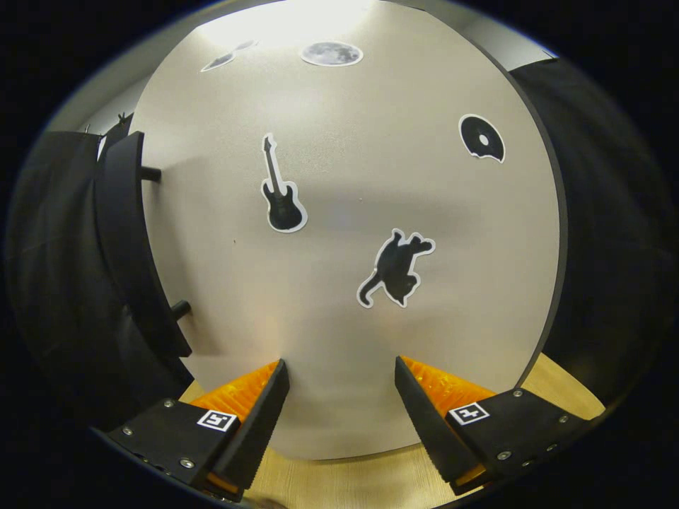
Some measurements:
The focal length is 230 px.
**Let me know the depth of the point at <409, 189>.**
5.3 in

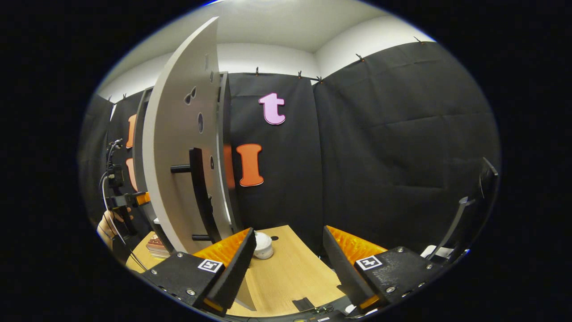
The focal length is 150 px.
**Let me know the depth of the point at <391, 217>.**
25.7 in

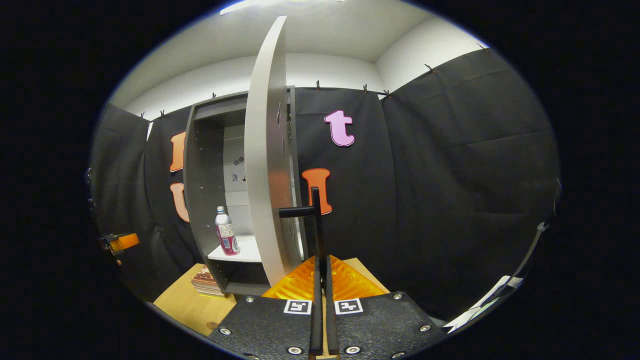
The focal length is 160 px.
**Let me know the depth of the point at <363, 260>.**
42.5 in

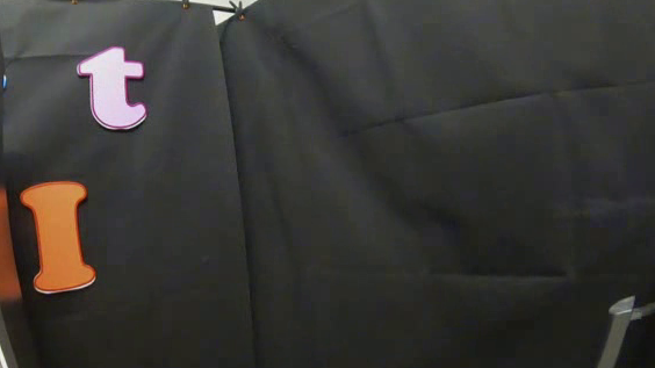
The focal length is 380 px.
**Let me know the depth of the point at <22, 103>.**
29.5 in

